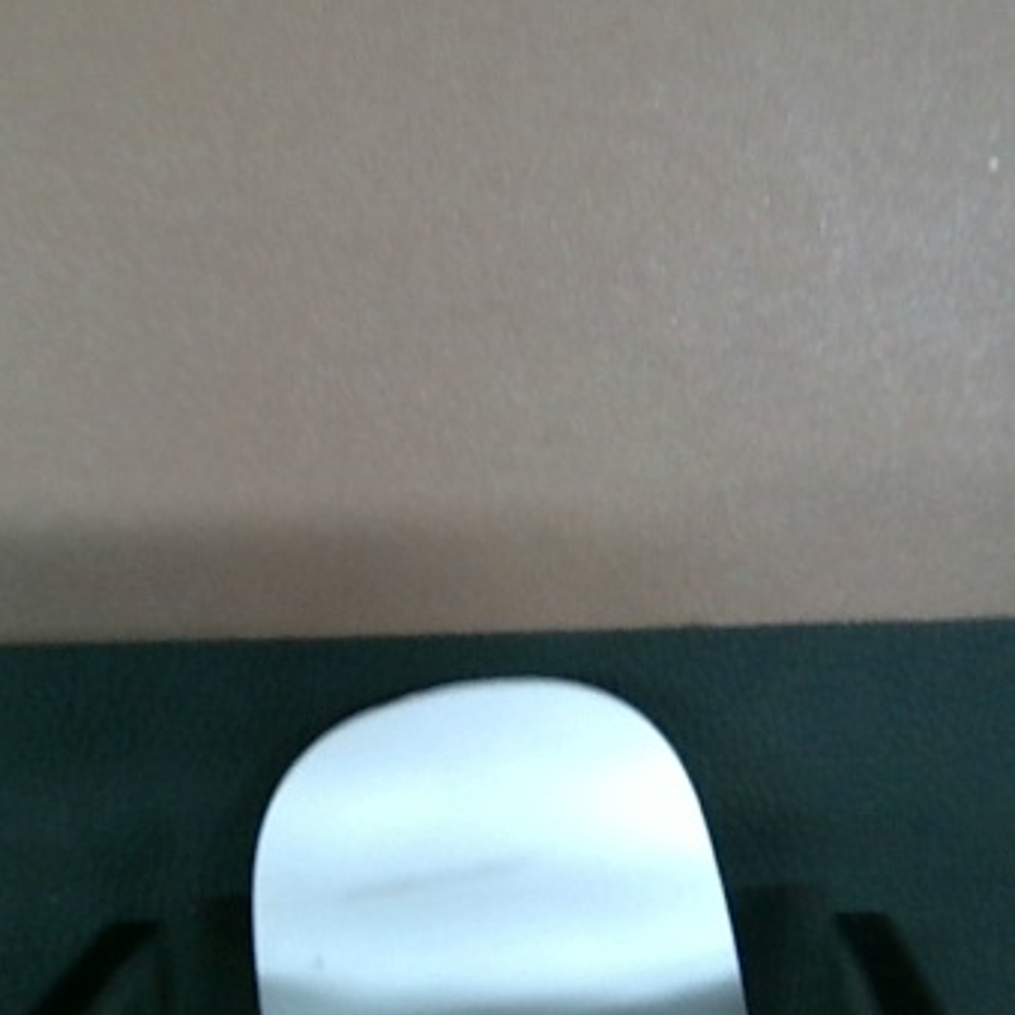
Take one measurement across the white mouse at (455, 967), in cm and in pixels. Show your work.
True size ≈ 5.8 cm
Endpoints: (257, 994), (732, 930)
Size in pixels = √((732 − 257)² + (994 − 930)²) = 479 px
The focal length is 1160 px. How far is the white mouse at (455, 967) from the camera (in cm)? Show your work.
Depth = focal length × true size / size in pixels = 1160 × 5.8 / 479 = 14.0 cm
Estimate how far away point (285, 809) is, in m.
0.14
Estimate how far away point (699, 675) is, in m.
0.16
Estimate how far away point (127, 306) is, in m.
0.15
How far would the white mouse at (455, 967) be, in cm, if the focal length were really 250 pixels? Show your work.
Depth = focal length × true size / size in pixels = 250 × 5.8 / 479 = 3.0 cm
